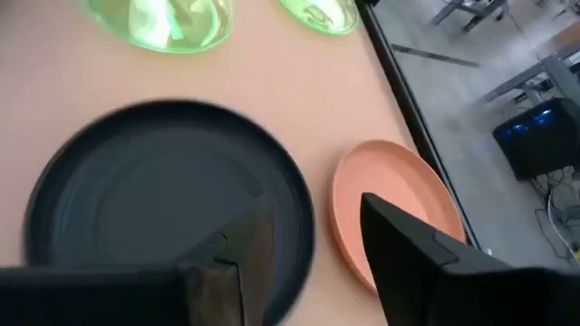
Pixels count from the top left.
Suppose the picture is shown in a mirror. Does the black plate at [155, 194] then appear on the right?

Yes

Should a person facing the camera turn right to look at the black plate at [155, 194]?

Yes

